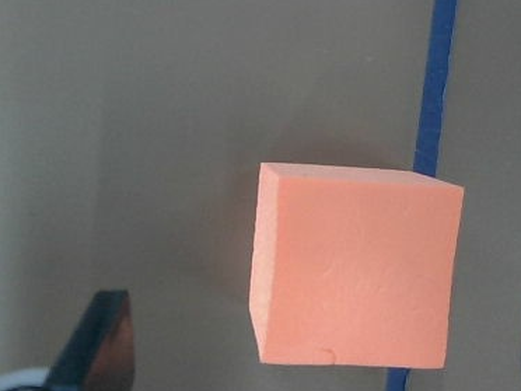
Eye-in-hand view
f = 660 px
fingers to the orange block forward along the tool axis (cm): 5
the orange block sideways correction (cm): right by 1
